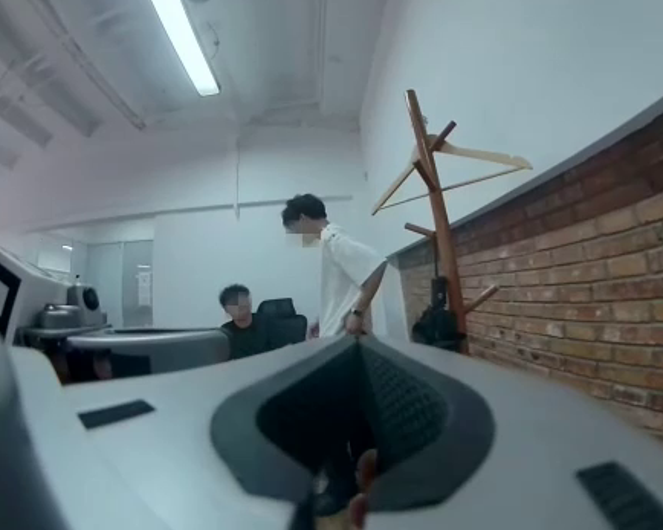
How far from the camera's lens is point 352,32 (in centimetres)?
128.0

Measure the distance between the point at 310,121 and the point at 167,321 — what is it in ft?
8.98

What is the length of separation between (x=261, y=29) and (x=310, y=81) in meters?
0.74

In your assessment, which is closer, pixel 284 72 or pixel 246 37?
pixel 246 37

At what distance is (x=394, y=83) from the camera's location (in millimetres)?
1227

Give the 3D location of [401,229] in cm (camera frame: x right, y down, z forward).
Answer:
(49.4, -24.3, 157.3)

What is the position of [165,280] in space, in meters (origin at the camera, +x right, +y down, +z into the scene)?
(-1.776, 0.218, 2.262)

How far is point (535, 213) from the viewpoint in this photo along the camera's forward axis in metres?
0.58

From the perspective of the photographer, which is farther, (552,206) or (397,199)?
(397,199)

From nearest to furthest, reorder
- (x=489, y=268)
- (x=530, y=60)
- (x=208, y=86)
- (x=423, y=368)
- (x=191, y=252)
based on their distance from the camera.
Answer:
(x=423, y=368) < (x=530, y=60) < (x=489, y=268) < (x=208, y=86) < (x=191, y=252)

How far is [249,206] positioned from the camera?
7.634 feet

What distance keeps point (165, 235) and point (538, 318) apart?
308.7 cm

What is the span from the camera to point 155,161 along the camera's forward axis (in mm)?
2346

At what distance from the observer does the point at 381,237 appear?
214.5 centimetres

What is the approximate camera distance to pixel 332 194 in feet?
7.69

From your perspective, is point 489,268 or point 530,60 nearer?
point 530,60

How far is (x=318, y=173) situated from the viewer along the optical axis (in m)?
2.36

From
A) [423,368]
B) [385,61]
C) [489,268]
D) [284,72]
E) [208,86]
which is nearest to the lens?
[423,368]

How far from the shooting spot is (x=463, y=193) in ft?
2.57

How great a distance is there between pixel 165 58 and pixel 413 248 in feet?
9.69

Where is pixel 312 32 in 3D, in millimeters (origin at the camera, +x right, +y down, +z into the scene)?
(-217, -1928, 1354)

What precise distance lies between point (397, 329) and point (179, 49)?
116.87 inches

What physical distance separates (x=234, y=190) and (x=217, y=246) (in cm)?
62.9
